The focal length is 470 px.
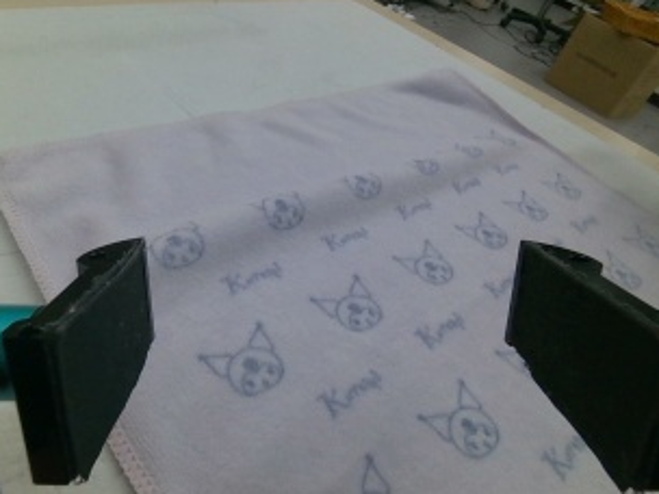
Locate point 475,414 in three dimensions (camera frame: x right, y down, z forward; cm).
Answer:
(5.5, 6.3, 18.3)

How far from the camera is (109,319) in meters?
0.074

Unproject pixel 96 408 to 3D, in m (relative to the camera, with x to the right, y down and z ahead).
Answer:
(-0.036, 0.025, 0.069)

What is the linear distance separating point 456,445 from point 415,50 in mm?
401

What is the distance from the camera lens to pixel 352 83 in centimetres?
37.3

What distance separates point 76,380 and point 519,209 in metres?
0.289

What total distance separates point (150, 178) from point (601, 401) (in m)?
0.204

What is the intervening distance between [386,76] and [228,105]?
0.163 metres

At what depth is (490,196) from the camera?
0.307m

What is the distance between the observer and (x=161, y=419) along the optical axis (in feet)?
0.476

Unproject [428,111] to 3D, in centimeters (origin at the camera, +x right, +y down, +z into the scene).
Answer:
(7.6, -10.6, 37.4)

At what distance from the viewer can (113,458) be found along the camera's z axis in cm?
13.3

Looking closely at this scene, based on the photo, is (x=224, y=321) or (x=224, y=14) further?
(x=224, y=14)

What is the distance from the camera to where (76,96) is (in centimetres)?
25.6

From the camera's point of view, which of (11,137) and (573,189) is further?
(573,189)

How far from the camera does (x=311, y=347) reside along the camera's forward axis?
7.18 inches

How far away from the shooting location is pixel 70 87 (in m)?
0.260

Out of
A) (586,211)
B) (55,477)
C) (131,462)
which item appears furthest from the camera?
(586,211)

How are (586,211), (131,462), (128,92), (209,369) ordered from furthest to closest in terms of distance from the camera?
(586,211), (128,92), (209,369), (131,462)

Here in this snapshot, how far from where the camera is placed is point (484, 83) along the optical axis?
458mm

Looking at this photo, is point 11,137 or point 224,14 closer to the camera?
point 11,137

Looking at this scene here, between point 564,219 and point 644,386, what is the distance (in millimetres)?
266

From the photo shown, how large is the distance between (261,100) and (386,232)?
134 millimetres
